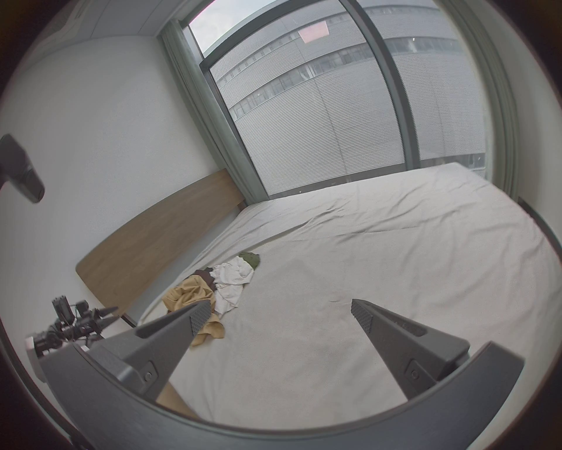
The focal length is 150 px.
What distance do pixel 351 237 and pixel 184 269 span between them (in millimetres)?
1106

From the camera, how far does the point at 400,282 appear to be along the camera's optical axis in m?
0.338

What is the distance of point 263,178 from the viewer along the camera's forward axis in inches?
60.42

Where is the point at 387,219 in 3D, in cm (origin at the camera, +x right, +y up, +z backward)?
(46.0, 2.7, -57.2)

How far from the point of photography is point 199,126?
1.264 meters

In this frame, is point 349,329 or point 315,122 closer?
point 349,329

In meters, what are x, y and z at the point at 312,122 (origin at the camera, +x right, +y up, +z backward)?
(0.263, 0.845, -1.092)

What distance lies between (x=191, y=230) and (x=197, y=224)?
0.074 metres

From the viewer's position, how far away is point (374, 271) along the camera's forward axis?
410 millimetres

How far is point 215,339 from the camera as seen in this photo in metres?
0.419

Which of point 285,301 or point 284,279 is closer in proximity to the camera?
point 285,301

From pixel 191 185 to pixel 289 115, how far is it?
3.325ft

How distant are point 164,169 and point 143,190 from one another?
252 millimetres

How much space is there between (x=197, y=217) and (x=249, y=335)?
1019 mm

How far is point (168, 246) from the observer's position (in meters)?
0.908

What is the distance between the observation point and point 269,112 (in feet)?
3.793

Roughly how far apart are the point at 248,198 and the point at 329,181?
32.91 inches

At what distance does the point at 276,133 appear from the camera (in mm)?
1244

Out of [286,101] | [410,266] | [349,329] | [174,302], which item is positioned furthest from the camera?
[286,101]

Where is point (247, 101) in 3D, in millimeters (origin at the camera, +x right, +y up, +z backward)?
(-301, 1150, -1156)

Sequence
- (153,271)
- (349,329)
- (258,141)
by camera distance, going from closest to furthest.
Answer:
(349,329), (153,271), (258,141)

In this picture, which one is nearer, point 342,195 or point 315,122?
point 342,195

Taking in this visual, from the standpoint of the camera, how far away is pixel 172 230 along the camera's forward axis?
956 mm
